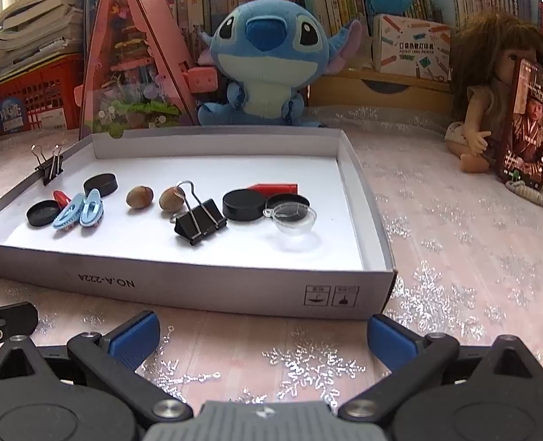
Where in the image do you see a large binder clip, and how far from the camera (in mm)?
[200, 219], 225 mm

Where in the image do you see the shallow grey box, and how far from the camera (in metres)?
(191, 283), 0.156 metres

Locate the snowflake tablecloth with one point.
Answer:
(469, 263)

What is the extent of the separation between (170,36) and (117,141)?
169 millimetres

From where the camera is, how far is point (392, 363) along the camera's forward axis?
0.346ft

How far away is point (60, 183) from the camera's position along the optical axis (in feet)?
0.973

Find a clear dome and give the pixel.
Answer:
(295, 219)

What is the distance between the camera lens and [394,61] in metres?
0.436

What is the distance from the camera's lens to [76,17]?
1.297ft

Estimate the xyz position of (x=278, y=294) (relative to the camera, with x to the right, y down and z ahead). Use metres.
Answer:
(0.003, 0.035, 0.156)

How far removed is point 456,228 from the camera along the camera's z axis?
24.2 cm

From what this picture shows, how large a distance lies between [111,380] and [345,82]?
484 millimetres

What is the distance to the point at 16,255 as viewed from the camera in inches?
6.27

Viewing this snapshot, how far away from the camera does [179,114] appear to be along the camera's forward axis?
40.1cm

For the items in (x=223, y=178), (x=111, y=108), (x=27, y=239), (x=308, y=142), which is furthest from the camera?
(x=111, y=108)

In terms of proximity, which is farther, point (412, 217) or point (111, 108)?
point (111, 108)

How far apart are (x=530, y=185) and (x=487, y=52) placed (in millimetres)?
180

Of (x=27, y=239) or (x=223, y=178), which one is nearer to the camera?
(x=27, y=239)

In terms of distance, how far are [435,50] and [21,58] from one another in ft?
2.285

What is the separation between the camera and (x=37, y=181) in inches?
10.37

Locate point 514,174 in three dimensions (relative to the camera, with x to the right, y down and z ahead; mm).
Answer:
(300, -60, 322)
